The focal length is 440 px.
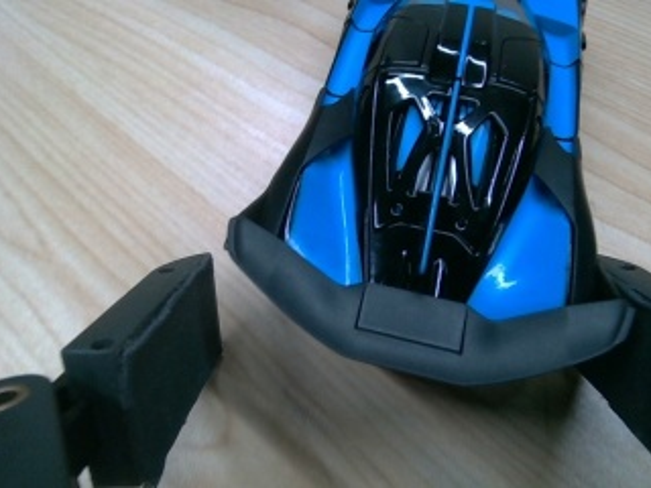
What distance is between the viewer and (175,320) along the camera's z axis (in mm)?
71

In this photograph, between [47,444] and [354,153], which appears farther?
[354,153]

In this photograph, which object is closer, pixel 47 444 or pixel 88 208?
pixel 47 444

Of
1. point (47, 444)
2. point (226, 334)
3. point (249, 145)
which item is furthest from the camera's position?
point (249, 145)

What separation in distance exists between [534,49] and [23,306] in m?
0.130

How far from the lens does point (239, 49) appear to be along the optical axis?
152 mm

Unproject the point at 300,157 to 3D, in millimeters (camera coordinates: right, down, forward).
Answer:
(-5, -16, 84)

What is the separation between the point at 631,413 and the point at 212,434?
79 mm

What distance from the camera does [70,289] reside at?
0.367 feet

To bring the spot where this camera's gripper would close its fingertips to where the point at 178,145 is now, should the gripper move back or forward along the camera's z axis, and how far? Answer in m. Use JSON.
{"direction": "forward", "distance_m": 0.021}

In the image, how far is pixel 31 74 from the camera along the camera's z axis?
0.150 m

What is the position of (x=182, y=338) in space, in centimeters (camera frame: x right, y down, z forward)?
(-2.3, 1.5, 7.3)

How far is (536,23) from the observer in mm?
99

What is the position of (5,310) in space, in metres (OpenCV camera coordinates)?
(-0.076, 0.016, 0.110)

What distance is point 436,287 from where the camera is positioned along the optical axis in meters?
0.074

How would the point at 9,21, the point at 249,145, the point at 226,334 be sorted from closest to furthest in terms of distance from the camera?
the point at 226,334 → the point at 249,145 → the point at 9,21

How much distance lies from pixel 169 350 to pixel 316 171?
3.9 cm

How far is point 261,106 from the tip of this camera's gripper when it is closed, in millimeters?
67

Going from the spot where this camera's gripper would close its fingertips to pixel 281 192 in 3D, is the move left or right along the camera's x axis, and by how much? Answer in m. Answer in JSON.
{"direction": "left", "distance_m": 0.024}

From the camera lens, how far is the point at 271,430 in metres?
0.094

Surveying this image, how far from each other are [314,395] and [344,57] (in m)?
0.074

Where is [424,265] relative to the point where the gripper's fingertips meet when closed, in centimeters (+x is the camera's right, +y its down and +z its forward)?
(0.1, -0.3, -3.6)

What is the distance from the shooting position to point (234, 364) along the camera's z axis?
0.332 feet

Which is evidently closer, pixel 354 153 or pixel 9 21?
pixel 354 153

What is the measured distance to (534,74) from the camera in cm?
8.6

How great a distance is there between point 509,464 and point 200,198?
0.325ft

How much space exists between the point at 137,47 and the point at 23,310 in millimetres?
95
